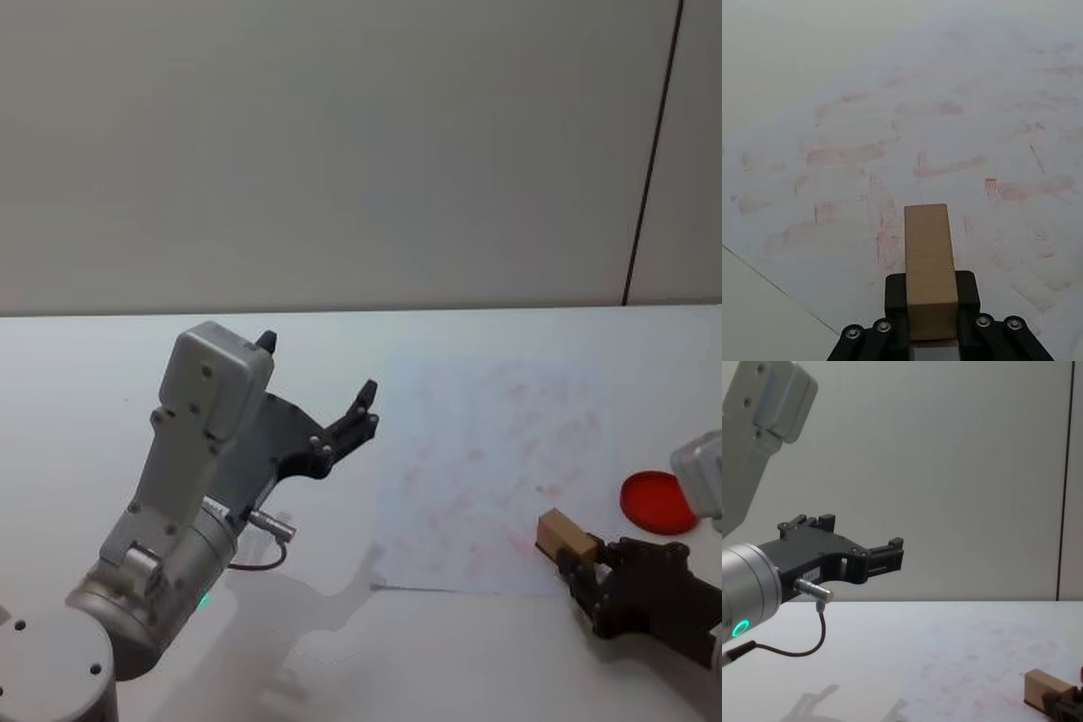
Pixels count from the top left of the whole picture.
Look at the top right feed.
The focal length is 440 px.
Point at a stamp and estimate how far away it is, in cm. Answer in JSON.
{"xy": [929, 257], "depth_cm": 16.9}
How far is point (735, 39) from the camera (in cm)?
33.4
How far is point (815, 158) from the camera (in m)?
0.25
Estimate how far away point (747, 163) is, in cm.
24.3
